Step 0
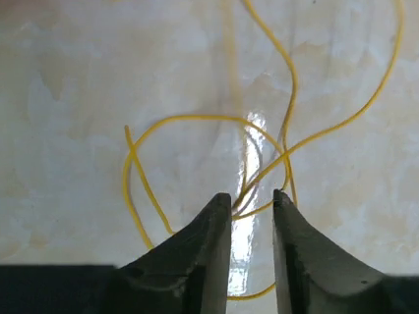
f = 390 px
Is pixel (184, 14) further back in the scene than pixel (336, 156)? No
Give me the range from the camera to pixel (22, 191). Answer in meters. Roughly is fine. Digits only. 0.18
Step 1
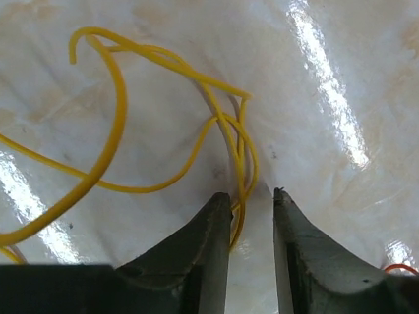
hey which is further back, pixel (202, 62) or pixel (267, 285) pixel (267, 285)
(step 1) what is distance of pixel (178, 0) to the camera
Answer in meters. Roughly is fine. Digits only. 0.13
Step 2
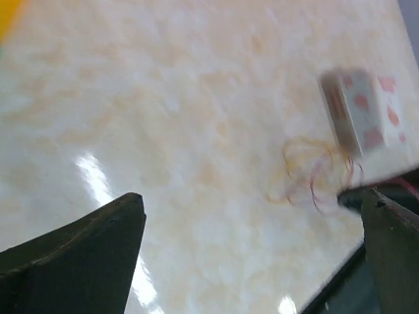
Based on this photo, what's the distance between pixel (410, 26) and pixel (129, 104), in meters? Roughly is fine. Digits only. 0.64
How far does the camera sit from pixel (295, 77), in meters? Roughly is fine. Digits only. 0.45
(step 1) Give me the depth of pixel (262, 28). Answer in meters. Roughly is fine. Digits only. 0.14
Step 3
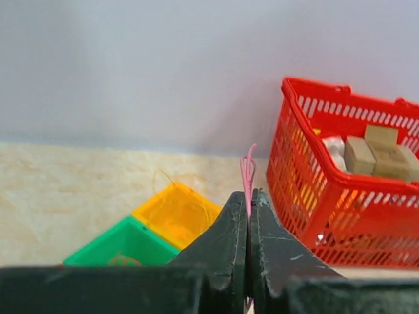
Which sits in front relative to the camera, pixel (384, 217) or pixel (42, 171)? pixel (384, 217)
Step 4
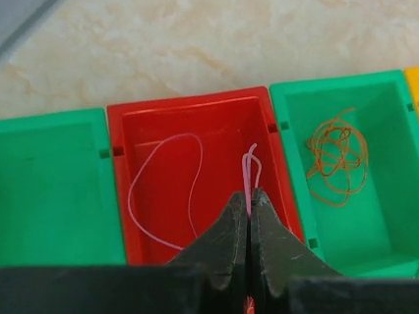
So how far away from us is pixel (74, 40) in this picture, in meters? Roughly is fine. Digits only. 0.37
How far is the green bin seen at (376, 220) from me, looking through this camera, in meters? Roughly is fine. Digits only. 0.35
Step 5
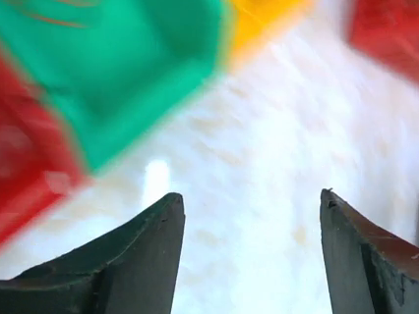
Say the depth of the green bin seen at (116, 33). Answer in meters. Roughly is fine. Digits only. 0.28
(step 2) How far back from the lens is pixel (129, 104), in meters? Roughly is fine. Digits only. 0.31
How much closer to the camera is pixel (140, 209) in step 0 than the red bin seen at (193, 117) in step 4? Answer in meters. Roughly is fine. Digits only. 0.11
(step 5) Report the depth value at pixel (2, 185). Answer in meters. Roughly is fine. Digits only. 0.22
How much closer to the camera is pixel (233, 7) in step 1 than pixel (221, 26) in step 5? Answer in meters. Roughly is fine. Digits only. 0.11
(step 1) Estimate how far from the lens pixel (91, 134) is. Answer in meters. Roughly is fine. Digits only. 0.14
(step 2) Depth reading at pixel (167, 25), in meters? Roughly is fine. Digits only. 0.34
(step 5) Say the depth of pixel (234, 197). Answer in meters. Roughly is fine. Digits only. 0.34
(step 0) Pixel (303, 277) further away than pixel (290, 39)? No
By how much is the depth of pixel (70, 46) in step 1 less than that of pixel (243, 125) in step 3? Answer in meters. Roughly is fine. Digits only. 0.76
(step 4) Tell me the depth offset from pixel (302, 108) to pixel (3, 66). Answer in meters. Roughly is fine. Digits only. 0.05
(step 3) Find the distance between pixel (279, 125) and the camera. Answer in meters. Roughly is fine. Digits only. 0.79
